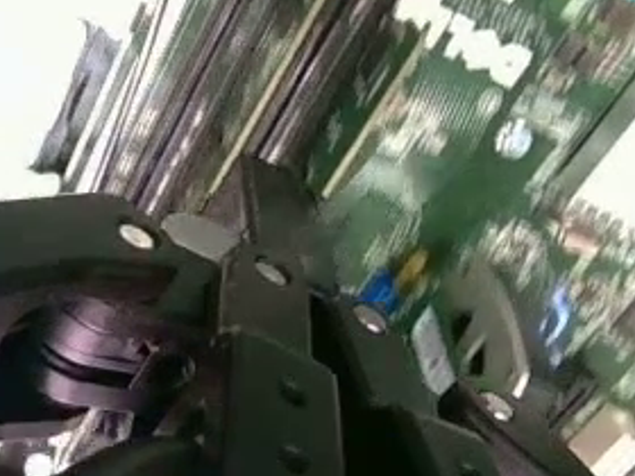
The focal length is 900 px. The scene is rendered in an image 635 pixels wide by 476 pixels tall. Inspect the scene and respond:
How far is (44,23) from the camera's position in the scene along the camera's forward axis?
0.624 ft

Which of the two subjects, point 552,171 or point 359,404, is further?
point 552,171

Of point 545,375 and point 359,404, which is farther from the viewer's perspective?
point 545,375

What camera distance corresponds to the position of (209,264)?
128 millimetres

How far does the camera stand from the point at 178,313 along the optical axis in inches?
4.49

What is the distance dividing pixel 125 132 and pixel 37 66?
0.085ft

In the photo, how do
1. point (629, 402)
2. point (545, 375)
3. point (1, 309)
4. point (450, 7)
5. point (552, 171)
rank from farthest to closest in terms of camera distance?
point (629, 402)
point (552, 171)
point (450, 7)
point (545, 375)
point (1, 309)

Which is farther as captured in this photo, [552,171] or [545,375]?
[552,171]

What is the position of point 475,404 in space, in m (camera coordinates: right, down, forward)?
(0.021, 0.022, 0.123)

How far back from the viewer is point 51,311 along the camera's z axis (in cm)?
10.5

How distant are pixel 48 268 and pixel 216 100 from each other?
0.380ft

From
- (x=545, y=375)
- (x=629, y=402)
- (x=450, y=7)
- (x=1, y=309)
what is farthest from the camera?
(x=629, y=402)

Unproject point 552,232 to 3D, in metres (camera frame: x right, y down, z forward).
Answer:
(0.058, -0.001, 0.235)

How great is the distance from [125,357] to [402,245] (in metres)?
0.131

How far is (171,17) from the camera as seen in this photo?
19.6 cm

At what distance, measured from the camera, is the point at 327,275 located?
13.9 cm

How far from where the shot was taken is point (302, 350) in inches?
4.34

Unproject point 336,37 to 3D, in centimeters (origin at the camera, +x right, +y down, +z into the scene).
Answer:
(0.4, -4.4, 20.0)

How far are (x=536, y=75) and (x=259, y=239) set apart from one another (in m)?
0.103

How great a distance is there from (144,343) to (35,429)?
1.8 cm

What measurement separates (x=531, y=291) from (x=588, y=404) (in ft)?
0.154

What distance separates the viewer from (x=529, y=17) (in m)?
0.205

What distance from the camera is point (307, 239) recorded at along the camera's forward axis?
0.475 feet
